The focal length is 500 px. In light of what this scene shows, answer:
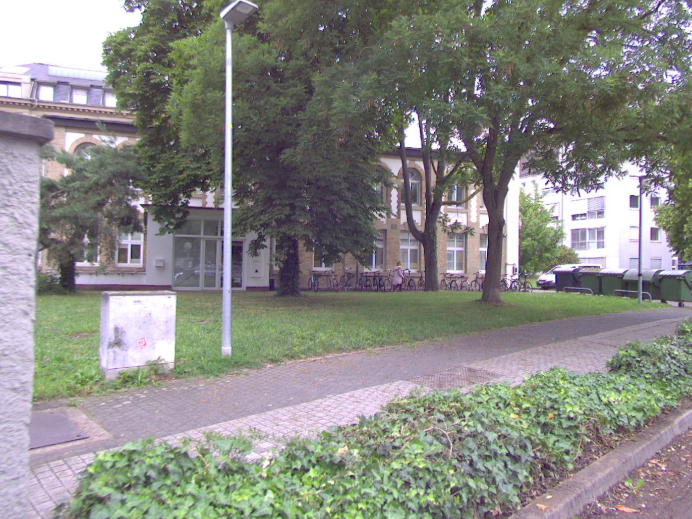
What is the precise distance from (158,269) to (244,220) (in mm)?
10870

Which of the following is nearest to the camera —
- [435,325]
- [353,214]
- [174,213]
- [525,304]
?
[435,325]

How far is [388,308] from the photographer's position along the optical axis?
1378cm

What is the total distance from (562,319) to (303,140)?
7.53 metres

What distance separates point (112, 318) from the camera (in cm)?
556

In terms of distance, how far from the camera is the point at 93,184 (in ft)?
55.7

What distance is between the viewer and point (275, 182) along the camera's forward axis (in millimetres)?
13943

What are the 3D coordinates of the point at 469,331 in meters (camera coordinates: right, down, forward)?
(2.47, 1.37, 10.15)

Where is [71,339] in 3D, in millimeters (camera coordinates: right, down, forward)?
(-4400, 1234, 7881)

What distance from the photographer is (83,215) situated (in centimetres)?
1594

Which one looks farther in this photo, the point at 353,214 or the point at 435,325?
the point at 353,214

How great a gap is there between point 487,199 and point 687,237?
3096 cm

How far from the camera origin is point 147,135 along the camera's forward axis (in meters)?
18.1

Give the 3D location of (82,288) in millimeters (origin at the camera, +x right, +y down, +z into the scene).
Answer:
(-11564, 1207, 21581)

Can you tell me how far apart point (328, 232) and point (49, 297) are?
33.9 ft

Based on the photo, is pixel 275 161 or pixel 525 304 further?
pixel 525 304

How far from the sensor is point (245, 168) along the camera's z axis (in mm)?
12187

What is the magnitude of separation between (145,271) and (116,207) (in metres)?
6.12

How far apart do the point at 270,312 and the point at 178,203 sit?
9425 mm

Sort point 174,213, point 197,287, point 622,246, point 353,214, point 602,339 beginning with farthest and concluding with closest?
point 622,246 > point 197,287 > point 174,213 > point 353,214 > point 602,339

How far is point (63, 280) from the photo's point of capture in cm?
1833

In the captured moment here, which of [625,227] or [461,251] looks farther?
[625,227]

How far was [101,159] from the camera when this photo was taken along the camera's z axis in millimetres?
17079
